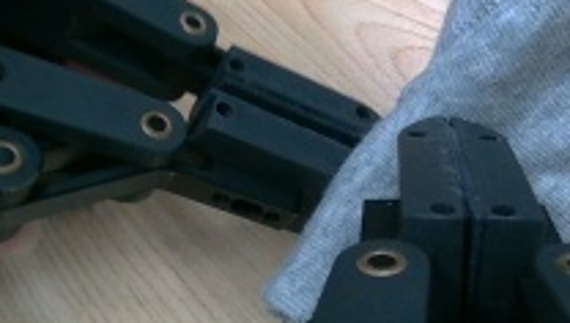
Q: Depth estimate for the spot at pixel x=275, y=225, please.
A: 109 millimeters
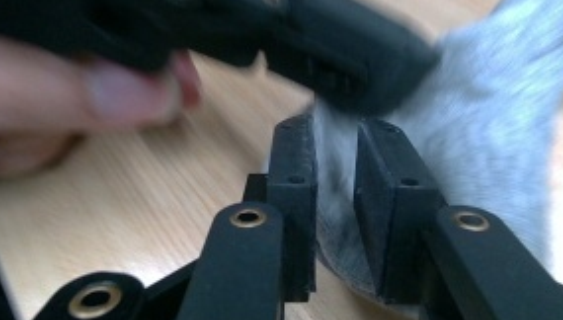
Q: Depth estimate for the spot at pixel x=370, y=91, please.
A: 96 millimeters
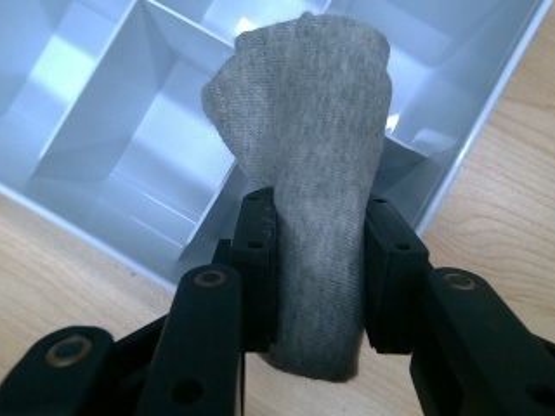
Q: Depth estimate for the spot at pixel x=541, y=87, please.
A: 194 millimeters
